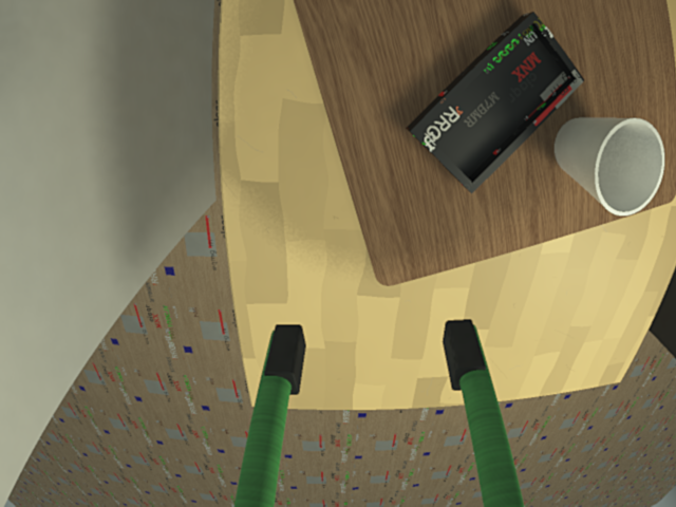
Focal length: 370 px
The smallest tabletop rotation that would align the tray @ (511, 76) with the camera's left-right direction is 49°.
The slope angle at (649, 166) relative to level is 81°.
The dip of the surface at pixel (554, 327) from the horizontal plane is 0°.
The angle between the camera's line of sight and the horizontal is 64°.
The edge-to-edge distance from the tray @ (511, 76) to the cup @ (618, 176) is 0.023 meters.
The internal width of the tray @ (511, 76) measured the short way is 0.060 meters.
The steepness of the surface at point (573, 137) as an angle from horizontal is 81°.
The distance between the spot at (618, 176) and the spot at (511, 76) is 0.131 meters.
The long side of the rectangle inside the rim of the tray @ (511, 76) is 0.131 meters.
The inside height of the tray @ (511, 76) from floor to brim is 0.013 meters.
